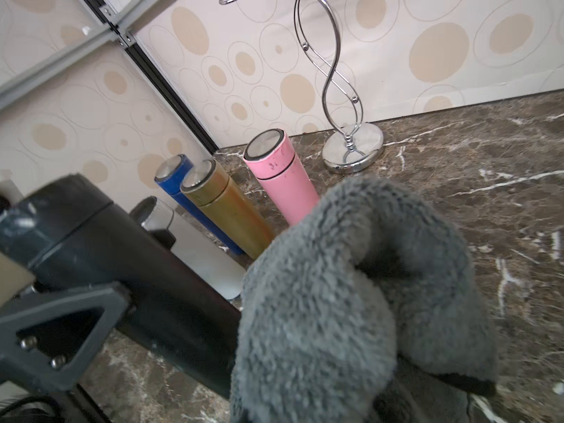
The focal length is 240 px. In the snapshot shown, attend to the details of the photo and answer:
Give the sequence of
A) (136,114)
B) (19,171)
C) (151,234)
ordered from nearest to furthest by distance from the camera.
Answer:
1. (151,234)
2. (19,171)
3. (136,114)

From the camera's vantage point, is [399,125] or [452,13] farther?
[399,125]

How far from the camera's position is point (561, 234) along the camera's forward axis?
0.276m

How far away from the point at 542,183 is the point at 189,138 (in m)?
0.955

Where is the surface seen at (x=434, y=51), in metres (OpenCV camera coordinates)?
(0.307, -0.299, 0.453)

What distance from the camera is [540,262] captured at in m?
0.271

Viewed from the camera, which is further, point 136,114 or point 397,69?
point 136,114

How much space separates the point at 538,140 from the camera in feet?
1.164

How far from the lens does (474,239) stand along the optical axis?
1.052ft

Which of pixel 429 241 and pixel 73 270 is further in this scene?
pixel 73 270

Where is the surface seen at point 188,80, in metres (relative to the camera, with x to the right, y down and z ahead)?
(-0.293, -0.384, 0.763)

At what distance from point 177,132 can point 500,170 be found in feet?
2.970

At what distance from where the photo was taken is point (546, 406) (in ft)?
0.692

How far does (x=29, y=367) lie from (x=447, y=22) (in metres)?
0.673

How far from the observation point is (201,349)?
0.206m

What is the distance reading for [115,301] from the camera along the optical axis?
0.518 ft

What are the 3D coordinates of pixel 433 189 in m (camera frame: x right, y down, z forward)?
(0.265, -0.036, 0.396)

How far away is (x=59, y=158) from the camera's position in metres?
0.619

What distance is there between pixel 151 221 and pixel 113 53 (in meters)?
0.652

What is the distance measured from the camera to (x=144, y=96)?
0.773 metres

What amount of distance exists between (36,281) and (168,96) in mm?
765

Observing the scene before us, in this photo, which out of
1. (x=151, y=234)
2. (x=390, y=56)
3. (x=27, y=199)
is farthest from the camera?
(x=390, y=56)

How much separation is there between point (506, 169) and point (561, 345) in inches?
9.52
